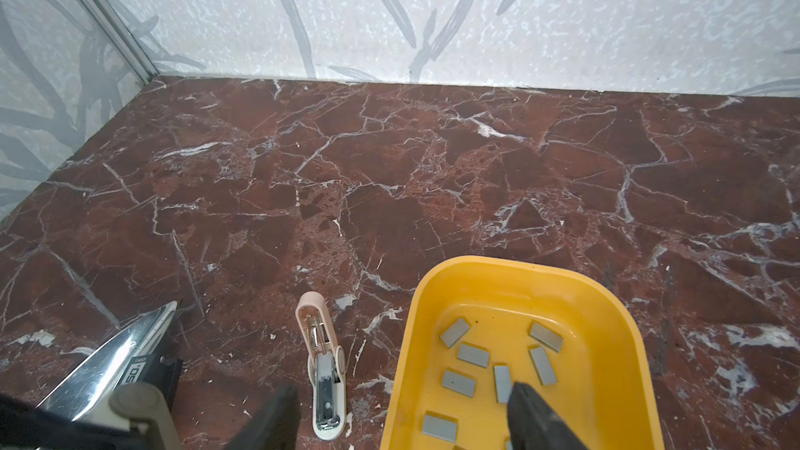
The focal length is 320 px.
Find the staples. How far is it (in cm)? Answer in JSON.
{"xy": [473, 355], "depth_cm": 28.0}
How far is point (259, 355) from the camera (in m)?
0.311
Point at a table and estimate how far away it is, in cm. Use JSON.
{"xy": [400, 177], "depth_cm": 42.1}
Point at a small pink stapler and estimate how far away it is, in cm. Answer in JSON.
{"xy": [324, 372], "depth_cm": 27.7}
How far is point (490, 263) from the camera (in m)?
0.266
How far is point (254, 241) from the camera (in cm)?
38.9
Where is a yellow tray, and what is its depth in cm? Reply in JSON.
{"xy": [522, 266], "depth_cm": 26.1}
